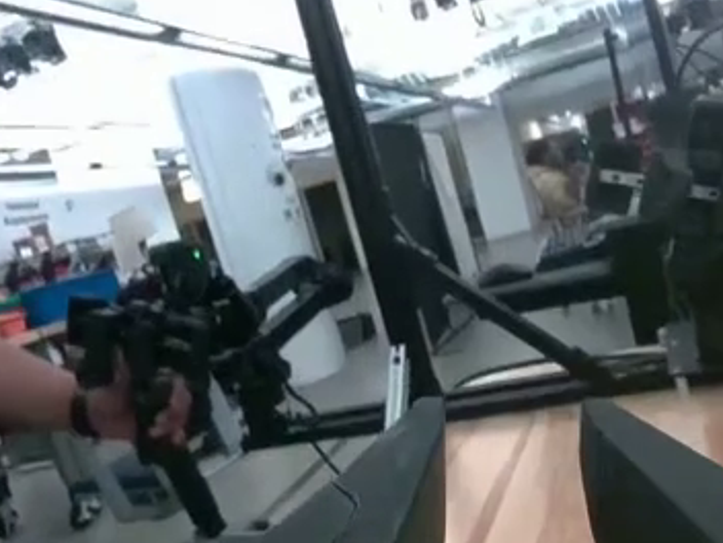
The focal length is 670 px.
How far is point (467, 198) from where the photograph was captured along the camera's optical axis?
15.981 feet

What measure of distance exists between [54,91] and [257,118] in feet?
5.13

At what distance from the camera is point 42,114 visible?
489.7 cm

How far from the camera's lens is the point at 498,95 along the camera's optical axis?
4763 mm

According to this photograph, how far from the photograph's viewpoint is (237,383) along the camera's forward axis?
0.93m

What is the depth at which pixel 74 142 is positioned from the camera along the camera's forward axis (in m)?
5.01

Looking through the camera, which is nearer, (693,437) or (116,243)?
(693,437)

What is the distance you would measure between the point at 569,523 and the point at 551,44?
183.96 inches

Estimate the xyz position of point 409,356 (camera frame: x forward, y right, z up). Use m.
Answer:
(0.824, 0.062, -0.106)

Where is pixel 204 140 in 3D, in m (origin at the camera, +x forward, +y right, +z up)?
(4.123, -0.907, 0.762)

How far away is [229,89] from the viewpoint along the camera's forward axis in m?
4.22

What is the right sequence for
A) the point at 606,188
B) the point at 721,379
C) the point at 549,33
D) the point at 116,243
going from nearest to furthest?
the point at 606,188 < the point at 721,379 < the point at 549,33 < the point at 116,243

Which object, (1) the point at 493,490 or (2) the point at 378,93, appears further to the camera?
(2) the point at 378,93

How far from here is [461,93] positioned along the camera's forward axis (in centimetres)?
483.0

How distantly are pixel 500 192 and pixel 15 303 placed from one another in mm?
3124

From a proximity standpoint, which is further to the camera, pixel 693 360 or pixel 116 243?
pixel 116 243

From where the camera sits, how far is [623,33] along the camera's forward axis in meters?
4.49

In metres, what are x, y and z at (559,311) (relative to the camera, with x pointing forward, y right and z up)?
(1.301, 0.400, -0.081)

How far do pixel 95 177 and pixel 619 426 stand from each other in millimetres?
5371

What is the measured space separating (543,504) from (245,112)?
398.3 cm

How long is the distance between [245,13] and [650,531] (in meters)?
5.10

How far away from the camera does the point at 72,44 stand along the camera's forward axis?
4730 mm

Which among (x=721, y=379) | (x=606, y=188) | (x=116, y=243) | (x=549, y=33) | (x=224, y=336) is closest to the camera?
(x=606, y=188)
